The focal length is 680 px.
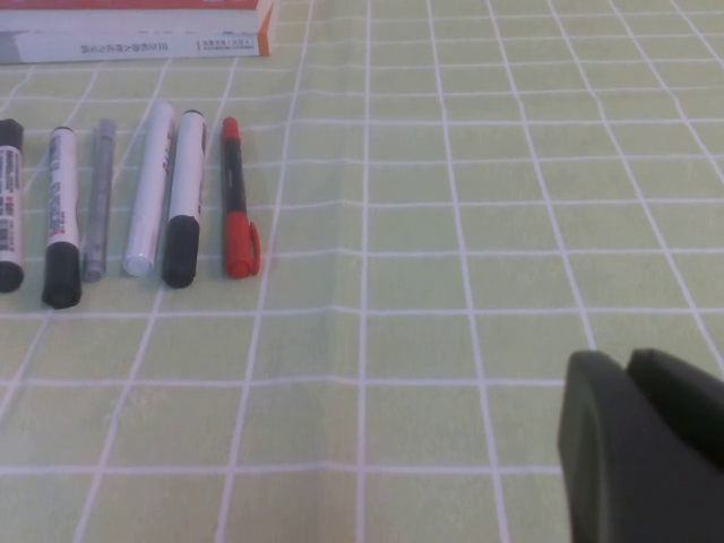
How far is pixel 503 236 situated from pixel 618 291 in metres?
0.060

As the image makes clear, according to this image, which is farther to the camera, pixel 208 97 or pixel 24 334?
pixel 208 97

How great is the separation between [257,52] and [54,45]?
14.6 cm

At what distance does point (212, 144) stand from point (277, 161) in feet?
0.149

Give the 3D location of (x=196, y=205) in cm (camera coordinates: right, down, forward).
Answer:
(-8.0, -3.8, 35.0)

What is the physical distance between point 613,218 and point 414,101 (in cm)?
15.5

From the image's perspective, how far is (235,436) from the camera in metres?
0.259

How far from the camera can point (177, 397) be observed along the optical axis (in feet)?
0.896

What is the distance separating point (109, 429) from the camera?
0.864 ft

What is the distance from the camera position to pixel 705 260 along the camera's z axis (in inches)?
12.54

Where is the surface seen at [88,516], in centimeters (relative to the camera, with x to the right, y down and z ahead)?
(-9.1, 8.2, 23.8)

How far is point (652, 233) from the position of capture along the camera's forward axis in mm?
334

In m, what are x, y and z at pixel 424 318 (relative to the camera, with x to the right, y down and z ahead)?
(0.032, 0.017, 0.299)

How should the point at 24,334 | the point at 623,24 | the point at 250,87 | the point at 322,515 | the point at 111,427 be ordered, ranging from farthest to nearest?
the point at 623,24 → the point at 250,87 → the point at 24,334 → the point at 111,427 → the point at 322,515

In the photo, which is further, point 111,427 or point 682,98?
point 682,98

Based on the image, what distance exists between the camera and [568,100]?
1.413 feet

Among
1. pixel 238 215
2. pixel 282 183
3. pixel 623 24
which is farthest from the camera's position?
pixel 623 24

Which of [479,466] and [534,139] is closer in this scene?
[479,466]

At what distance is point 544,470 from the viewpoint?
24.2 cm

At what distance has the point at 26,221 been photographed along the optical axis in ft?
1.187

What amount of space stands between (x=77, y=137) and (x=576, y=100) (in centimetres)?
30.9

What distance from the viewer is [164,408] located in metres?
0.270

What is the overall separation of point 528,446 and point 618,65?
12.49 inches
